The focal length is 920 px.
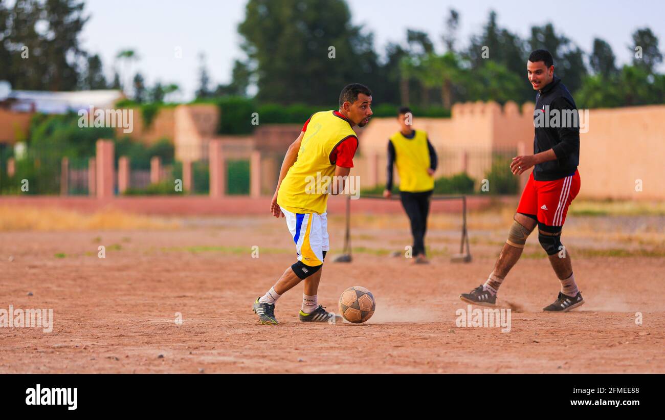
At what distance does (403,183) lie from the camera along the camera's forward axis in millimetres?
13016

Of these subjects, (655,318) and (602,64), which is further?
(602,64)

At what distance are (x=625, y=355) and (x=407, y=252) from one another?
29.1 ft

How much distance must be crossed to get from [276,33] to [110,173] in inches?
1692

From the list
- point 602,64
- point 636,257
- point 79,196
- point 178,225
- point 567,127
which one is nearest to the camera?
point 567,127

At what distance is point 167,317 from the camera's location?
26.7 ft

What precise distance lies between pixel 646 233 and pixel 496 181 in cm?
1296

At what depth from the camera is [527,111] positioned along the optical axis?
3659cm

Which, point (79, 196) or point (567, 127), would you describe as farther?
point (79, 196)

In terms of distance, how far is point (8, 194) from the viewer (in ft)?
96.8

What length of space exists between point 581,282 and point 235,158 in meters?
27.5

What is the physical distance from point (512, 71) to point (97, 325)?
196ft

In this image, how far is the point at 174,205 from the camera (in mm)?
29344

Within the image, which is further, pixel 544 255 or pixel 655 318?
pixel 544 255

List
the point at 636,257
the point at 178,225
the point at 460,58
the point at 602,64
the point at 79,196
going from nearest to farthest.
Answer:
1. the point at 636,257
2. the point at 178,225
3. the point at 79,196
4. the point at 602,64
5. the point at 460,58

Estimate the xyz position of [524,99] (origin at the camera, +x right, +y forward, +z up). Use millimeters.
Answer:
(12488, 59562, 7184)

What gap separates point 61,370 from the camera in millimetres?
5527

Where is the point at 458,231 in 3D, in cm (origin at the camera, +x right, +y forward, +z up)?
(295, 2144, -50)

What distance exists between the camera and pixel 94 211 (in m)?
28.2

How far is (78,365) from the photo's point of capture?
5.71 metres

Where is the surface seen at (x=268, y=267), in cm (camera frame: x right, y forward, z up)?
(-94, 1342, -84)

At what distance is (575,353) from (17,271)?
337 inches

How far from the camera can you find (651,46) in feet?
111
